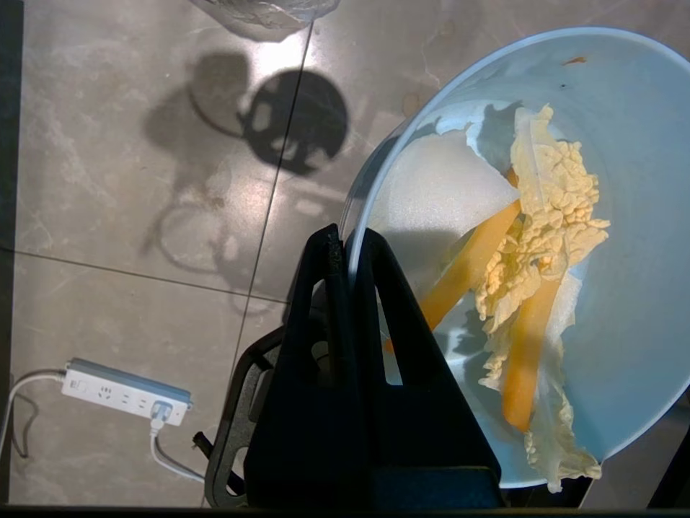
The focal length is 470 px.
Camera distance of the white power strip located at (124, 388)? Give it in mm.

Seen from the camera, the white power strip located at (124, 388) lies at a depth of 790mm.

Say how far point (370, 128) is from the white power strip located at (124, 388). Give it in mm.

The segment joining point (370, 128) and the white power strip located at (124, 388) has a length of 604mm.

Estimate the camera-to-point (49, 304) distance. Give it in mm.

The distance from the camera to point (49, 304) is 741mm.

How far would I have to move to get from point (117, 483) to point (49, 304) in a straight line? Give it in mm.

The distance from point (117, 483) to point (49, 304) is 409mm.

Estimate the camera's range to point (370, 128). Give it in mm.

Point (370, 128) is at a depth of 731mm.

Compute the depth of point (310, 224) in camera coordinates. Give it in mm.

From the viewpoint of this photo, point (310, 224) is 763mm away.

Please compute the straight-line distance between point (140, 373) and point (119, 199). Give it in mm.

The segment joining point (140, 373) and point (119, 199) has a length of 320mm.

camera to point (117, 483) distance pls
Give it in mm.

Along the camera's viewing axis, point (117, 483) is 899mm out.

